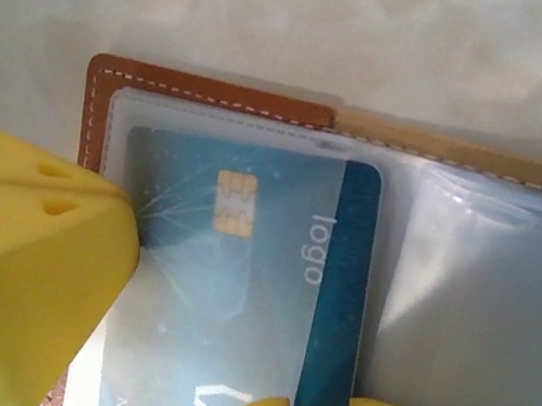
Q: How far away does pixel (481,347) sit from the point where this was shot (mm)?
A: Its depth is about 76 mm.
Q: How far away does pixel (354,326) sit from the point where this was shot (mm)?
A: Its depth is about 84 mm.
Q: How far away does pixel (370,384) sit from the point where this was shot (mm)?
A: Its depth is about 86 mm.
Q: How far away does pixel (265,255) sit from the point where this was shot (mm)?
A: Its depth is about 94 mm.
